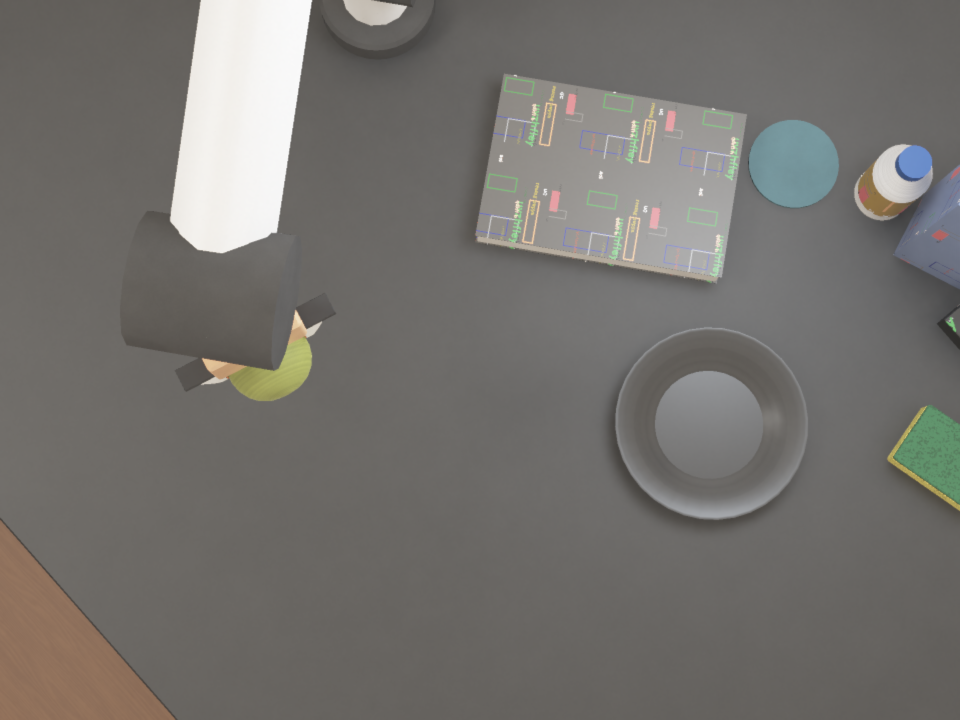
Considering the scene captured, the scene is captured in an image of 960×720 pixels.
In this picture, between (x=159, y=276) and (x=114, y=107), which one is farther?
(x=114, y=107)

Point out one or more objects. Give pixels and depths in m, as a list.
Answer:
- coaster (793, 164): 1.530 m
- book (611, 178): 1.500 m

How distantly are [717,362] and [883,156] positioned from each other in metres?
0.244

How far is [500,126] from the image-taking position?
4.941 feet

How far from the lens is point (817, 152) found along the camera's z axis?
153.2 centimetres

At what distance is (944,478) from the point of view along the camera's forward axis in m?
1.466

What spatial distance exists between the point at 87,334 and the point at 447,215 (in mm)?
364

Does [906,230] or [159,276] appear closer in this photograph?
[159,276]

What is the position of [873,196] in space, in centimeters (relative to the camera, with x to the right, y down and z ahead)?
(36.8, -15.3, 147.6)

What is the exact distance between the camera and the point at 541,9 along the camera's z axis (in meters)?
1.555

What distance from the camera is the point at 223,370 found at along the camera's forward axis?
113.7 centimetres

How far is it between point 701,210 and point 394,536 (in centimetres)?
42.4

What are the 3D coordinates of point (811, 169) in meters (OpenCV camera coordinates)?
(0.322, -0.185, 1.529)

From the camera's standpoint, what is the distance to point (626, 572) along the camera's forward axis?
148.1 cm

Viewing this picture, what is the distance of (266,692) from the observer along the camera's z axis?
146.6 centimetres

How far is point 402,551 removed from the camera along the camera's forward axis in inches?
58.40

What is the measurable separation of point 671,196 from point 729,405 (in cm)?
20.6
